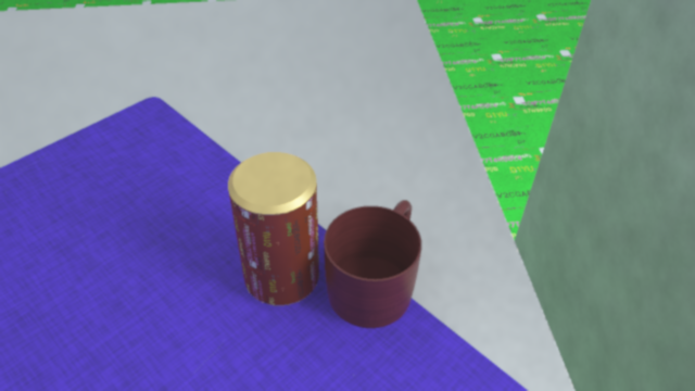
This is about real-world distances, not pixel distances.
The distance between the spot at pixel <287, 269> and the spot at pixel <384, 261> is 105 millimeters.
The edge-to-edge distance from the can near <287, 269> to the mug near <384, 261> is 7 millimeters.
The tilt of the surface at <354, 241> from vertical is 2°.
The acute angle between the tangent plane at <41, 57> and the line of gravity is 90°.
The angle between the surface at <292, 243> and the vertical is 0°.
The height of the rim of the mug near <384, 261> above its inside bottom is 64 millimeters.
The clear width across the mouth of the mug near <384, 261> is 74 millimeters.
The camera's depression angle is 46°.
